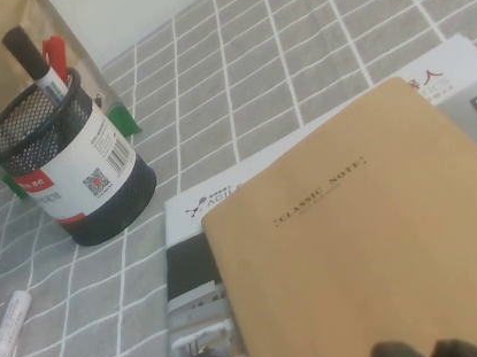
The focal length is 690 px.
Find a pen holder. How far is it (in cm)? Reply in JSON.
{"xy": [69, 160], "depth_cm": 47.1}
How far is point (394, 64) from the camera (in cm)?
44.8
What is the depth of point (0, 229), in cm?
65.8
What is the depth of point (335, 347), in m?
0.309
